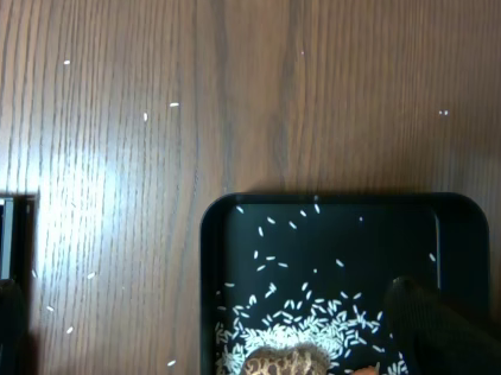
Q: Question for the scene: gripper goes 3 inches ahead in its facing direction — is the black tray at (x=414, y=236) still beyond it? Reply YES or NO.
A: YES.
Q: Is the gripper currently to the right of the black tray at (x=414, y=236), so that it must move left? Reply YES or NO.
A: NO.
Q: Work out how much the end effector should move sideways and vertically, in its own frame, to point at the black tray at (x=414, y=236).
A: Right 6.1 inches and down 4.1 inches.
